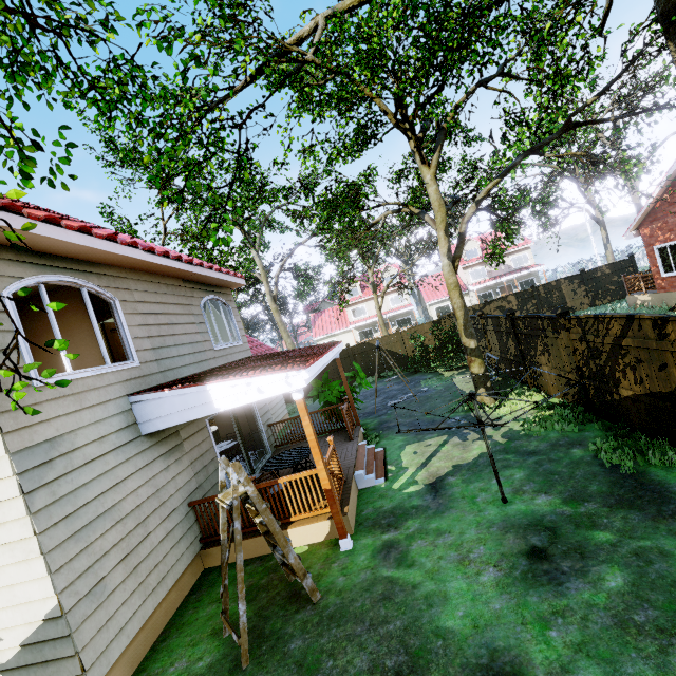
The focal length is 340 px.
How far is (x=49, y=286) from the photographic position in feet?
22.5

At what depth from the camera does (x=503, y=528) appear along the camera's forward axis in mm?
5082

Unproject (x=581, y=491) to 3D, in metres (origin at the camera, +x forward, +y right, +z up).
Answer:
(5.34, 3.85, -2.43)

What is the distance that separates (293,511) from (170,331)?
4.72 metres

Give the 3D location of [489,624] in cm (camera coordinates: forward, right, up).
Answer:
(373, 167, -316)

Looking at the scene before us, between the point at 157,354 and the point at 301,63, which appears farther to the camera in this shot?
the point at 301,63

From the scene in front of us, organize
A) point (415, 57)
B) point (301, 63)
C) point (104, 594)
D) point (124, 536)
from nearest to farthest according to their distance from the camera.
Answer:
point (104, 594) → point (124, 536) → point (415, 57) → point (301, 63)

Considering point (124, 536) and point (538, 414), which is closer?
point (124, 536)

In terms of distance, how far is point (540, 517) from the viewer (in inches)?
200

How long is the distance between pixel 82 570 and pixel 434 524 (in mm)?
5069

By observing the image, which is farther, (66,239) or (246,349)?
(246,349)

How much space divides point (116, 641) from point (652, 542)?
6929 mm

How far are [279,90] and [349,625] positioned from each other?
11.0m

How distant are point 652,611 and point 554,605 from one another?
860 millimetres

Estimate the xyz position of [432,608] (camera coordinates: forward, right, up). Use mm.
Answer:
(4133, 1156, -3313)

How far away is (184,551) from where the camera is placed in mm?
6105

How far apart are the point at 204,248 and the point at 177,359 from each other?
12271 mm

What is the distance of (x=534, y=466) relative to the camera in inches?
252

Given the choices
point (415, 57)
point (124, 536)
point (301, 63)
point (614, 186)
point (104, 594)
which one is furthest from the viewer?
point (301, 63)

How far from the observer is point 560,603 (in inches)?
146

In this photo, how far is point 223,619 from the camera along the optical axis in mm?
4578

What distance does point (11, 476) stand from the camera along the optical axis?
3961mm

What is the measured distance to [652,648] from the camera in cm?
306
